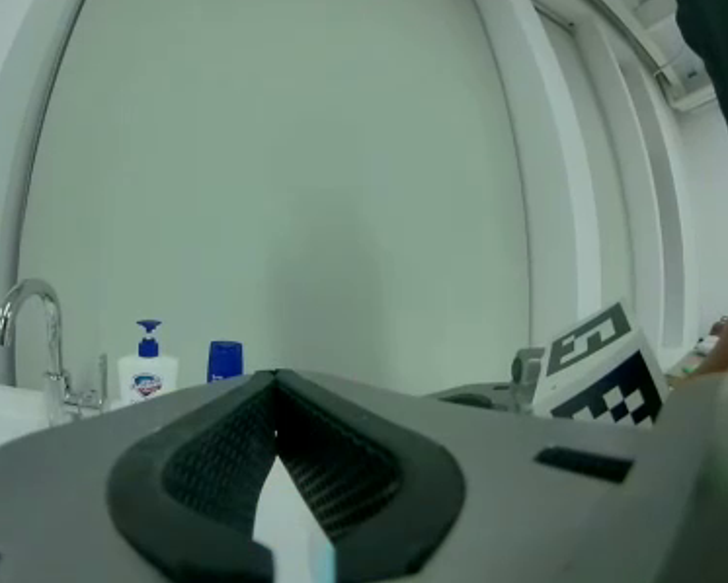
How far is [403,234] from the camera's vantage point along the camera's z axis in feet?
2.574

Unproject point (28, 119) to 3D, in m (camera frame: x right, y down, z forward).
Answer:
(-0.717, -0.346, 0.290)

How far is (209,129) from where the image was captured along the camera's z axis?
0.528 metres

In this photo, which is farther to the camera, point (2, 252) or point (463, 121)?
point (463, 121)

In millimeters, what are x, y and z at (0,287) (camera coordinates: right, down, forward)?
(-724, 50, 320)

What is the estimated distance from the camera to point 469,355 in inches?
36.66

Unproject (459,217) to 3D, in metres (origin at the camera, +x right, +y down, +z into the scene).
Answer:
(0.288, -0.207, 0.879)

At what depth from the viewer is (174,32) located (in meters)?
0.445

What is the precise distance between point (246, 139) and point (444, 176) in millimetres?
571

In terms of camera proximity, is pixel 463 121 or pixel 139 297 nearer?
pixel 139 297

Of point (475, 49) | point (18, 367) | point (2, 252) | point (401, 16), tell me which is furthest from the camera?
point (475, 49)

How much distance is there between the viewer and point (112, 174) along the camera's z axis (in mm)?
439

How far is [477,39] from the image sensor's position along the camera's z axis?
3.069 ft

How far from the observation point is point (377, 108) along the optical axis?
0.727m

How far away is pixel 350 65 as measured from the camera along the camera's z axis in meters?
0.681

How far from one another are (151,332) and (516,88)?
1354 millimetres

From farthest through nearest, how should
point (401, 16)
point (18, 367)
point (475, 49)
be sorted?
point (475, 49)
point (401, 16)
point (18, 367)

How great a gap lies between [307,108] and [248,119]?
6.20 inches

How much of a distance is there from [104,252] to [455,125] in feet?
3.425

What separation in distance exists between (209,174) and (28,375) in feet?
2.107

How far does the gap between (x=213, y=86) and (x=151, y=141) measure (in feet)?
0.683

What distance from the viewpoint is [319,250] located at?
2.226 ft

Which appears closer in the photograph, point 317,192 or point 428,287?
point 317,192
